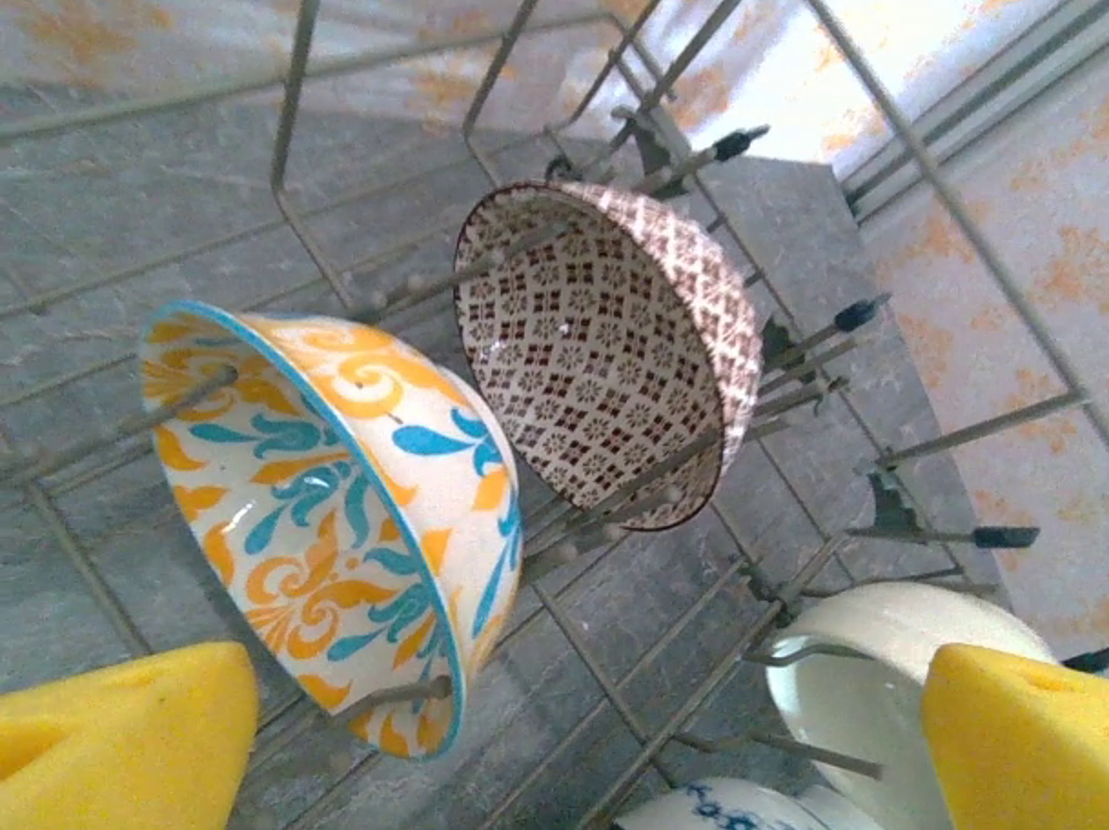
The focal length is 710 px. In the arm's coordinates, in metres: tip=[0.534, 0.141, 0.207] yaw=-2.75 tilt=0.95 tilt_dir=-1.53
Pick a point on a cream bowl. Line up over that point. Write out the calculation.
Cream bowl: pixel (341, 479)
Spot straight below the gripper: (458, 696)
Offset right in the picture ≈ -0.022 m
Offset up in the picture ≈ 0.064 m
Picture right, in the arm's axes = (cos(yaw), sin(yaw)) = (cos(-2.75), sin(-2.75)) = (-0.924, -0.382)
Picture up, in the arm's axes = (-sin(yaw), cos(yaw)) = (0.382, -0.924)
Move = offset right · picture right + offset up · picture up = -0.022 · (-0.924, -0.382) + 0.064 · (0.382, -0.924) = (0.045, -0.051) m
Target = tip + move = (0.534, 0.141) + (0.045, -0.051) = (0.579, 0.090) m
Length of the move = √(0.045² + (-0.051)²) = 0.068 m
Lined up before the move (within 0.02 m)? 0.068 ≥ 0.02, so no
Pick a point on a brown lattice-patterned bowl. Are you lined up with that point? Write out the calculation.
Brown lattice-patterned bowl: pixel (612, 344)
Spot straight below the gripper: (458, 696)
Offset right in the picture ≈ 0.070 m
Offset up in the picture ≈ 0.129 m
Picture right, in the arm's axes = (cos(yaw), sin(yaw)) = (cos(-2.75), sin(-2.75)) = (-0.924, -0.382)
Picture up, in the arm's axes = (-sin(yaw), cos(yaw)) = (0.382, -0.924)
Move = offset right · picture right + offset up · picture up = 0.070 · (-0.924, -0.382) + 0.129 · (0.382, -0.924) = (-0.015, -0.146) m
Target = tip + move = (0.534, 0.141) + (-0.015, -0.146) = (0.519, -0.005) m
Length of the move = √((-0.015)² + (-0.146)²) = 0.147 m
Lined up (within 0.02 m)? 0.147 ≥ 0.02, so no
